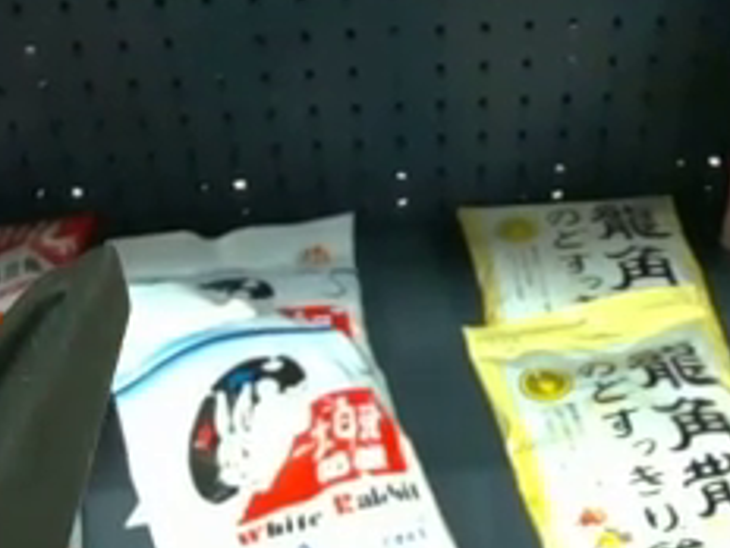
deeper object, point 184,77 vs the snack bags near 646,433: Point 184,77
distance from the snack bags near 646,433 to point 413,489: 102 millimetres
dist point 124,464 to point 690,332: 255 millimetres
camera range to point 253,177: 530 millimetres
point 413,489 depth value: 393 millimetres
